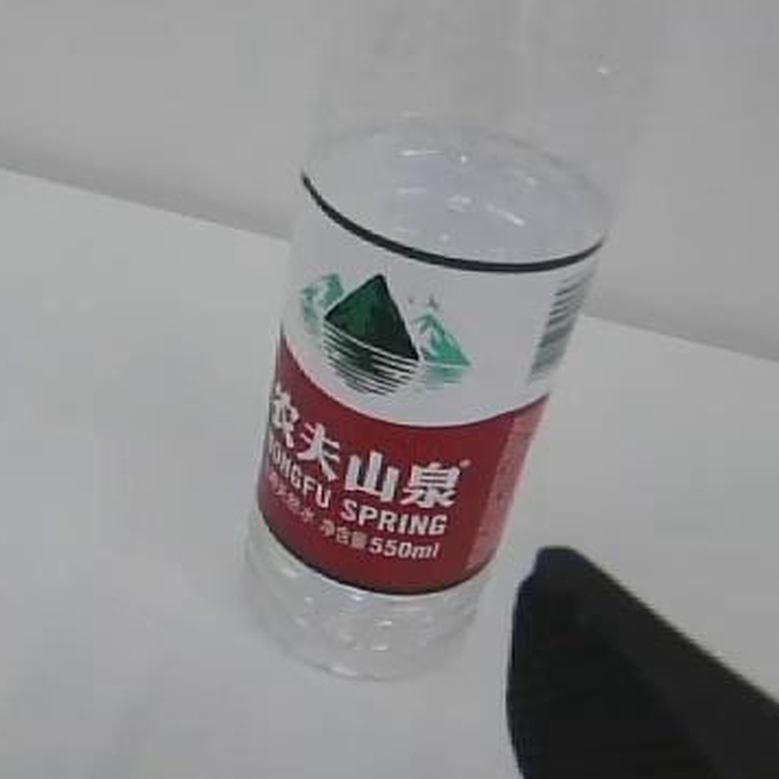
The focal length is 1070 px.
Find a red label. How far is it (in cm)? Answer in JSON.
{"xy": [392, 508], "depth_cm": 23.7}
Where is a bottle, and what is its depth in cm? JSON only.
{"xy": [489, 71], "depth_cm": 40.6}
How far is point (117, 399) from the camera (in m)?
0.360
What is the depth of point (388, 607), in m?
0.255
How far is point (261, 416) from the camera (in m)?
0.359
